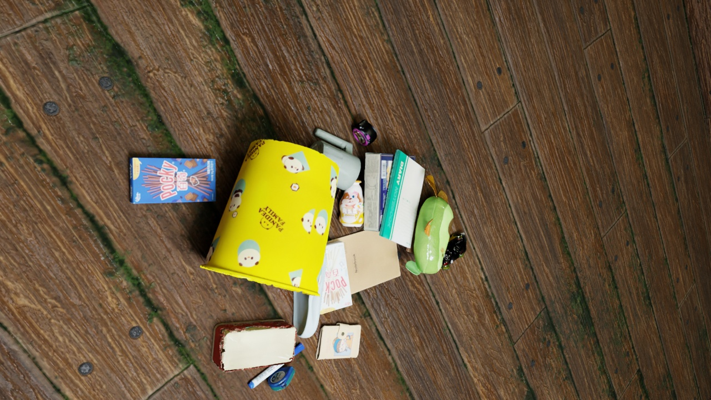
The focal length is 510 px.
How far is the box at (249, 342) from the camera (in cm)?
106.7
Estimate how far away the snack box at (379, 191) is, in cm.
123.8
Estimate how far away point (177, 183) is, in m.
0.96
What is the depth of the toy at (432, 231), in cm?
127.4
